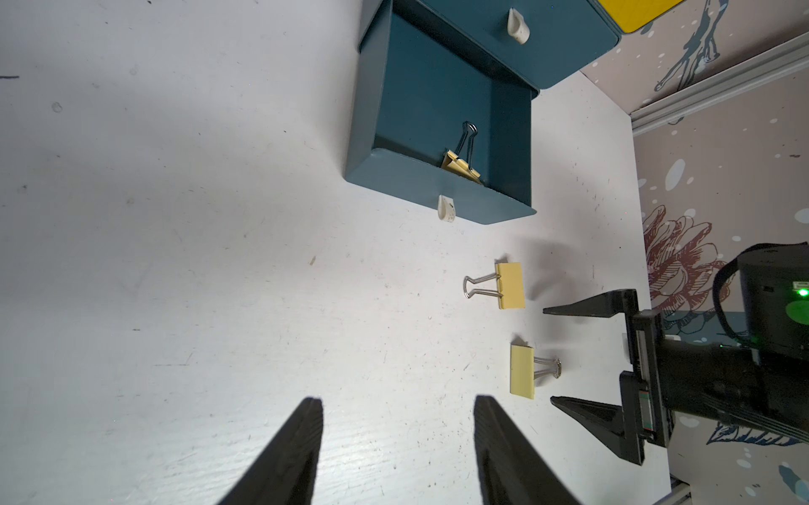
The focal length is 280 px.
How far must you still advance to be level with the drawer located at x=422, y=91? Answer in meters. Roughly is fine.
approximately 0.29 meters
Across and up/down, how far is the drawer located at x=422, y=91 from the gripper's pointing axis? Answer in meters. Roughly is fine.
0.03 meters to the right, then 0.09 meters up
